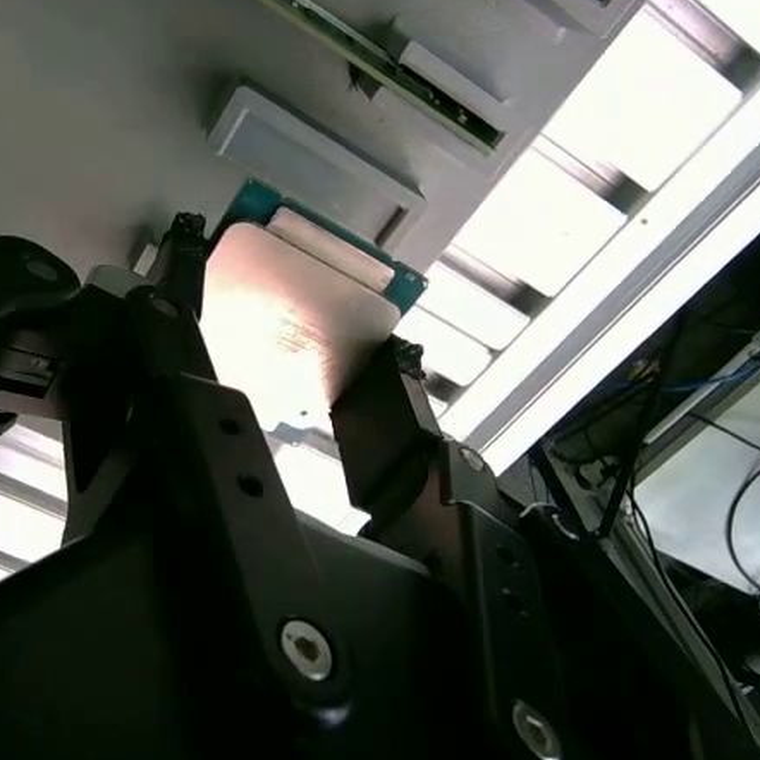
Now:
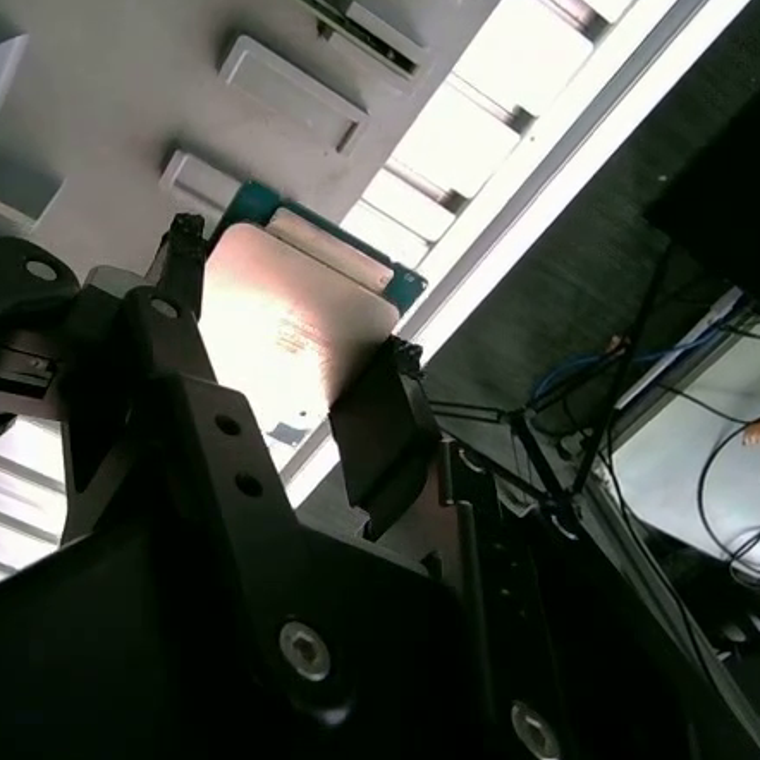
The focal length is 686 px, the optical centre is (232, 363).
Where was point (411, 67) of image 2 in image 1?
[492, 136]
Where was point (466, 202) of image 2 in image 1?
[545, 300]
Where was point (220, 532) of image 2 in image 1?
on the gripper
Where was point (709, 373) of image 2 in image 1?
[742, 403]
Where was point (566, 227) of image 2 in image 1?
hidden
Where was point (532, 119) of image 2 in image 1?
[645, 195]
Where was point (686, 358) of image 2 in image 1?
[722, 389]
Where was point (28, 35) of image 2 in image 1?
out of view
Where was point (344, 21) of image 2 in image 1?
[395, 69]
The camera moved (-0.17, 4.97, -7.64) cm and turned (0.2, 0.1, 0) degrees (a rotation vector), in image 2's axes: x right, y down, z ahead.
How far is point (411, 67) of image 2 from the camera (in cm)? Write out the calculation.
Same point in image 1: (492, 136)
Lens distortion: small
Without the rotation = (492, 136) rotated by (-0.2, -0.1, 0) degrees = (490, 139)
Disparity in x = 490 - 411 = 79 px
Pixels from centre = 490 - 232 = 258 px
Depth = (focal length · move right - pixels from centre · move ahead) / disparity = (686 · (-0.17) - 258 · (-7.64)) / 79 = (-116.62 - (-1971.12)) / 79 = 1854.5 / 79 = 23.5 cm
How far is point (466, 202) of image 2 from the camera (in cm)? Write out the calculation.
Same point in image 1: (545, 300)
Lens distortion: small
Without the rotation = (545, 300) rotated by (-0.2, -0.1, 0) degrees = (543, 302)
Disparity in y = 302 - 202 = 100 px
Pixels from centre = 302 - 363 = -61 px
Depth = (focal length · move down - pixels from centre · move ahead) / disparity = (686 · 4.97 - (-61) · (-7.64)) / 100 = (3409.42 - 466.04) / 100 = 2943.38 / 100 = 29.4 cm
